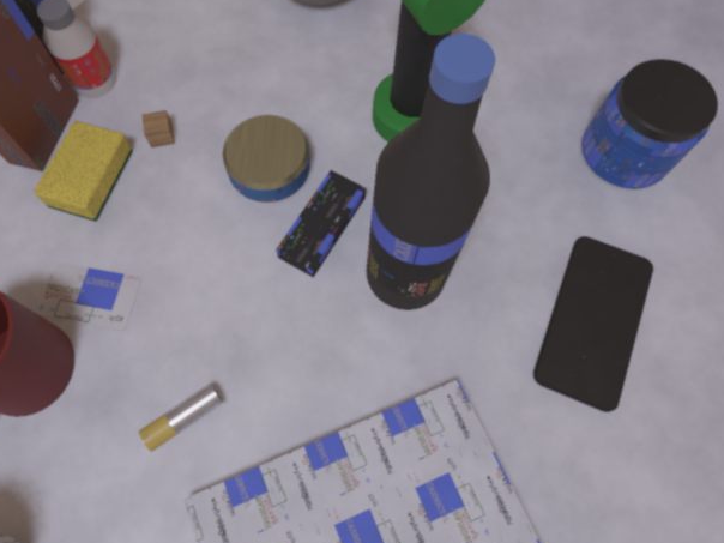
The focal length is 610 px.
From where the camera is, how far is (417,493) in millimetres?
494

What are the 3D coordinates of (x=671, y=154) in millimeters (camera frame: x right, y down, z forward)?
(273, -104, 554)

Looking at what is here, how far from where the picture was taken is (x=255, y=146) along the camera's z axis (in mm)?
586

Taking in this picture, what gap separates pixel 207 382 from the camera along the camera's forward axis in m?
0.54

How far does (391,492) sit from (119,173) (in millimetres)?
399

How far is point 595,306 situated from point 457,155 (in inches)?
10.99

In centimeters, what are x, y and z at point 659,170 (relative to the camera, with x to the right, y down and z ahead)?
(27.6, -9.4, 58.2)

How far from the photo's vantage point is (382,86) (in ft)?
2.02

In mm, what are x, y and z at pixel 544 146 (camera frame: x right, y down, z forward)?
(187, -128, 635)

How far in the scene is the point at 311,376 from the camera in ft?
1.79

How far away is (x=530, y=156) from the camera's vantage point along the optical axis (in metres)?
0.63

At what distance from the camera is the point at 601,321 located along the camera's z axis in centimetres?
56.3

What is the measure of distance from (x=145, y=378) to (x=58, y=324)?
0.330 ft

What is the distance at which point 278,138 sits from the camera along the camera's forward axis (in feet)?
1.94

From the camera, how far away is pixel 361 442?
50.6 cm
